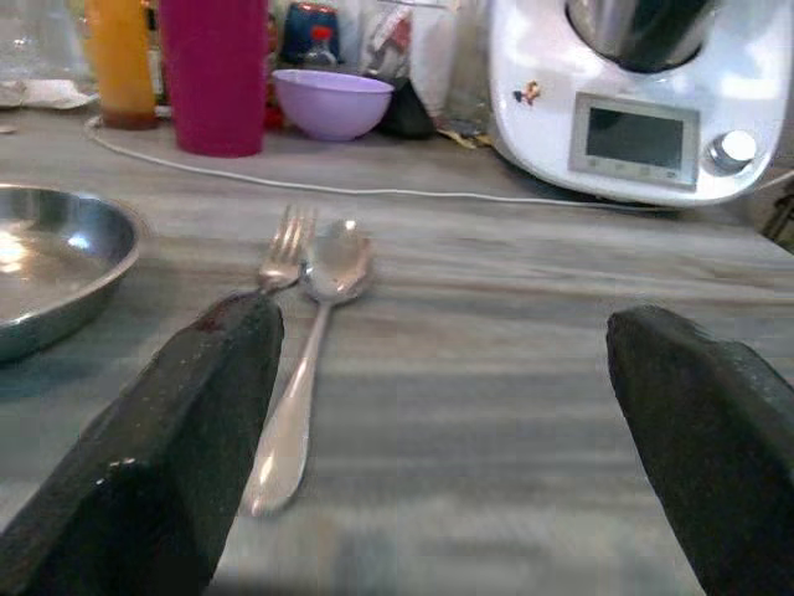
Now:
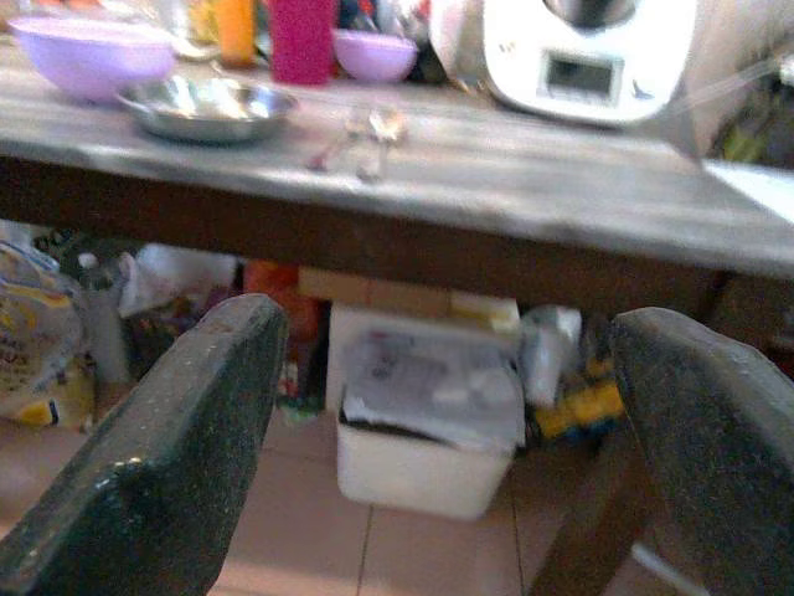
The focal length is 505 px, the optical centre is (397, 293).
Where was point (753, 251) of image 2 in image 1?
out of view
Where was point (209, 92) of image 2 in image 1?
out of view
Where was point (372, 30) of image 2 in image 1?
[330, 65]
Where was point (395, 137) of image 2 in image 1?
[350, 294]
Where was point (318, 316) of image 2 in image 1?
hidden
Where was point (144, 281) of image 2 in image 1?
hidden
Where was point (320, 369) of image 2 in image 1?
hidden
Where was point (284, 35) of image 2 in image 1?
[187, 81]
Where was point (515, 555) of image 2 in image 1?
out of view
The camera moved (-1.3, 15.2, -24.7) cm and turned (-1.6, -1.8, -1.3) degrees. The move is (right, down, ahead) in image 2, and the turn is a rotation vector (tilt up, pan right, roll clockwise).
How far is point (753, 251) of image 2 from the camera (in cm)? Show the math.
Match in image 1: out of view, so can't triangulate
Estimated depth ~ 38.7 cm
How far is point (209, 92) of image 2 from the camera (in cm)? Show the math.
Match in image 1: out of view, so can't triangulate
Estimated depth ~ 51.0 cm
